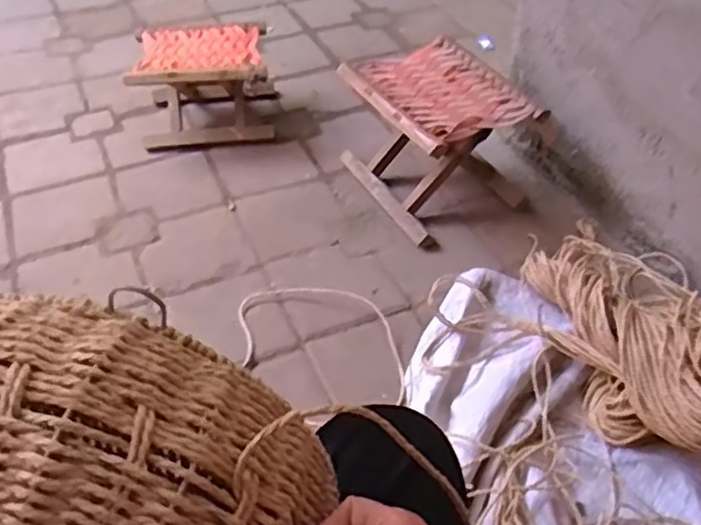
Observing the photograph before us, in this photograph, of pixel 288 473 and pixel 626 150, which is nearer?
pixel 288 473

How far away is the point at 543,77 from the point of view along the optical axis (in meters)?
1.374

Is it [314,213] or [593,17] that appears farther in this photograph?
[314,213]

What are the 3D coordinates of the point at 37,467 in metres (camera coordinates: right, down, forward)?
(-0.136, 0.089, 0.306)

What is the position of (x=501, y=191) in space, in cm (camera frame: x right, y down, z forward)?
(31.7, -15.0, 142.4)

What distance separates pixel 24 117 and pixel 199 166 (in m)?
0.496

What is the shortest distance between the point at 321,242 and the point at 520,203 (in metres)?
0.423

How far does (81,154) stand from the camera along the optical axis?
1548 mm

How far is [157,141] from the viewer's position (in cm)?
156.0

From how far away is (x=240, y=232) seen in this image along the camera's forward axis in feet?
4.414

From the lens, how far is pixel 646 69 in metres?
1.114

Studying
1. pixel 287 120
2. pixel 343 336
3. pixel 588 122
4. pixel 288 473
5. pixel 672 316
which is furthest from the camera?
pixel 287 120

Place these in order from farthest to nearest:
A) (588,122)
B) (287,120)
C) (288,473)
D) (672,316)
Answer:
(287,120)
(588,122)
(672,316)
(288,473)

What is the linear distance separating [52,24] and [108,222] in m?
0.983

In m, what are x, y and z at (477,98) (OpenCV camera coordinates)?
(0.237, -0.307, 1.268)

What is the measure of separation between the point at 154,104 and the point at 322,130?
420 mm

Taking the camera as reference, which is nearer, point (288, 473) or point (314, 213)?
point (288, 473)

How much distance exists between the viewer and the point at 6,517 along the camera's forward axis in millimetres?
303

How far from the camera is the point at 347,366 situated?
110.4 cm

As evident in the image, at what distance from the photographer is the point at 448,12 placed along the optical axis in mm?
2112

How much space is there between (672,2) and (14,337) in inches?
40.89

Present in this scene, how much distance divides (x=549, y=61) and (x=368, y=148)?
0.436 metres

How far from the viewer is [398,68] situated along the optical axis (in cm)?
131.9
